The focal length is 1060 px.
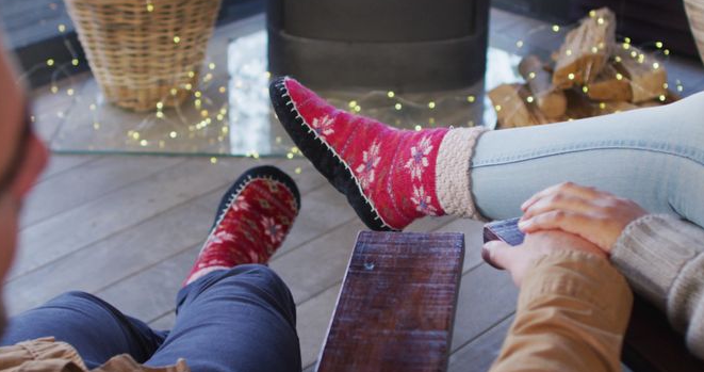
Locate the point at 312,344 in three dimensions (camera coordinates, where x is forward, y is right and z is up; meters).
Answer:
(1.70, -0.06, -0.26)

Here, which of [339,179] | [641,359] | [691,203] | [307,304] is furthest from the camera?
[307,304]

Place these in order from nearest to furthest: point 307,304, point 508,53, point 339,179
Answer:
point 339,179
point 307,304
point 508,53

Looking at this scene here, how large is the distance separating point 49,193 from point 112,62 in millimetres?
358

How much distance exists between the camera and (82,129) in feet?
8.07

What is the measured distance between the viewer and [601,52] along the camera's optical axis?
2329 mm

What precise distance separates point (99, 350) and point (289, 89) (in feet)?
1.82

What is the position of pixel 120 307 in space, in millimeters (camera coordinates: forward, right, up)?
(1812, -395, -208)

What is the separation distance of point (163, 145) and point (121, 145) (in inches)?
3.7

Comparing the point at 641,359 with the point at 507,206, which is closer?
the point at 641,359

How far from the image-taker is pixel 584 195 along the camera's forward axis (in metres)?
0.94

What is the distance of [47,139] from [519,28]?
1395mm

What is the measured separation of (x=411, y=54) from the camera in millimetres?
2529

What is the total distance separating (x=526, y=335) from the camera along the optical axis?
757 mm

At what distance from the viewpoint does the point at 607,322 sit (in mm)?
780

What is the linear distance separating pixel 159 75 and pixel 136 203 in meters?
0.40

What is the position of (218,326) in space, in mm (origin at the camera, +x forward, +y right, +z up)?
(1144, -144, -152)

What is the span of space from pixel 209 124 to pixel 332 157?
3.41 ft

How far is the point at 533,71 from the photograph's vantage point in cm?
247

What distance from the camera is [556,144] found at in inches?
47.1

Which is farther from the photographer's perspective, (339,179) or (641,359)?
(339,179)

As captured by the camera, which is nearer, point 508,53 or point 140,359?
point 140,359

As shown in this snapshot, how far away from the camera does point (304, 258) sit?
1.96 m
